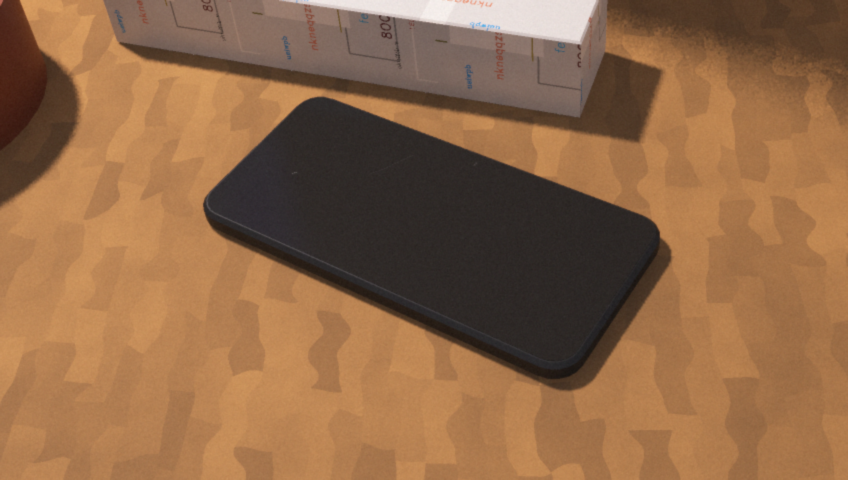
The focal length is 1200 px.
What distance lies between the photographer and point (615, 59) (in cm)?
47.1

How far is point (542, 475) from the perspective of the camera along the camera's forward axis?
1.139ft

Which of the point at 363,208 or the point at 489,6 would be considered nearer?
the point at 363,208

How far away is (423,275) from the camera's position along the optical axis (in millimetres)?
392

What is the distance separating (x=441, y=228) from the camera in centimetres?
40.6

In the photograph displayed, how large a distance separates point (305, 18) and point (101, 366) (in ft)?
0.513

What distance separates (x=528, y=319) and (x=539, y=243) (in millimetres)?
33

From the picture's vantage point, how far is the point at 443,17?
44.0 cm

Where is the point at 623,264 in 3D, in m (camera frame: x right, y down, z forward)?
(0.065, 0.008, 0.388)

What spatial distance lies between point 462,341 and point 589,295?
0.141 ft

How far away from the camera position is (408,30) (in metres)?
0.446

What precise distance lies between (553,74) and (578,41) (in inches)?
0.73

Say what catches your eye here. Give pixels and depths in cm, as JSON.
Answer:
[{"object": "phone", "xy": [438, 233], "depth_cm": 40.4}]

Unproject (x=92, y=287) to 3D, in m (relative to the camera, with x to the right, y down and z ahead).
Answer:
(-0.114, 0.016, 0.412)

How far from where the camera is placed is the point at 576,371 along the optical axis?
0.369m

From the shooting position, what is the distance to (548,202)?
0.410m

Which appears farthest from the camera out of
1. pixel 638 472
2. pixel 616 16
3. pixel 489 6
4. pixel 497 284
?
pixel 616 16

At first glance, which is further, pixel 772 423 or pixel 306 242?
pixel 306 242
